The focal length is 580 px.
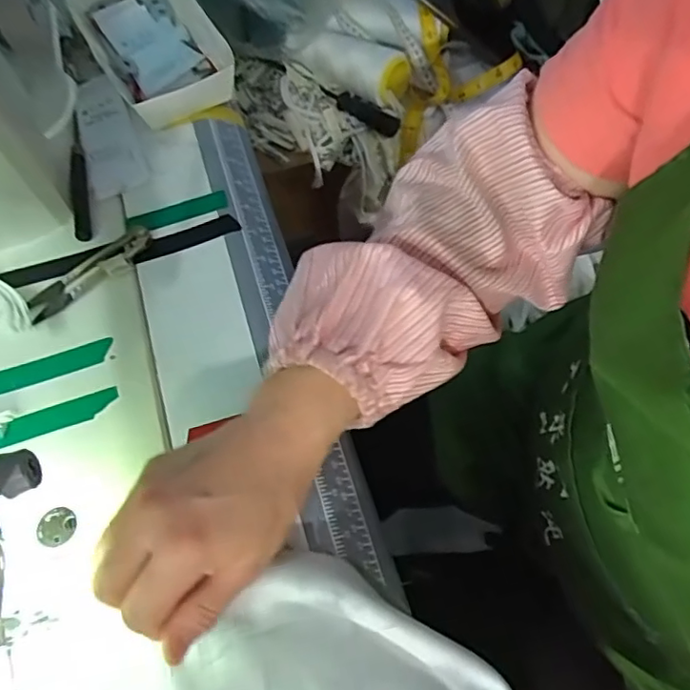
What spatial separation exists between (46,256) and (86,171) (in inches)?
3.09

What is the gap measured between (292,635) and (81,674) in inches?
4.32

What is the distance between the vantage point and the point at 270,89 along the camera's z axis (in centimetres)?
73.0

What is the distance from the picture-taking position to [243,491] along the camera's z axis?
275mm

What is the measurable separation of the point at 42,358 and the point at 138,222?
0.119 meters

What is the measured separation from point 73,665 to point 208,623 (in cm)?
8.5

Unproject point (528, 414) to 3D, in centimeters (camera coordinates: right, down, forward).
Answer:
(15.4, 5.8, 48.5)

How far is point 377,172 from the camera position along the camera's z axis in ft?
2.336

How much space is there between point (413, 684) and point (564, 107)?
293mm

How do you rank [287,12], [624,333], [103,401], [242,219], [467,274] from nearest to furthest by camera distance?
1. [624,333]
2. [467,274]
3. [103,401]
4. [242,219]
5. [287,12]

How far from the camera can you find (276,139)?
70.0cm

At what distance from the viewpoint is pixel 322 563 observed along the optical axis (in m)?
0.303

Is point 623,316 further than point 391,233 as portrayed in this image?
No

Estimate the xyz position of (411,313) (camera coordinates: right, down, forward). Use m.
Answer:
(0.034, -0.017, 0.300)

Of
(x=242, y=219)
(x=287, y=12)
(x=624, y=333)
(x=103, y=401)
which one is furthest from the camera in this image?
(x=287, y=12)

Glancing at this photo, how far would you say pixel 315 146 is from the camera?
0.695m

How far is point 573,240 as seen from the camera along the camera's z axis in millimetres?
307

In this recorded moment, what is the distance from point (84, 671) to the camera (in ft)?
0.975

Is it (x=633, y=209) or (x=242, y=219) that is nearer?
(x=633, y=209)

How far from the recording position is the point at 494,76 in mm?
696

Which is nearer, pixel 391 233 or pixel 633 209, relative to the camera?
pixel 633 209

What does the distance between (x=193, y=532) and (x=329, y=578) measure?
0.077m

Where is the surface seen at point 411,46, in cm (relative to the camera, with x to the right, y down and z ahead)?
(8.5, -38.3, 74.1)
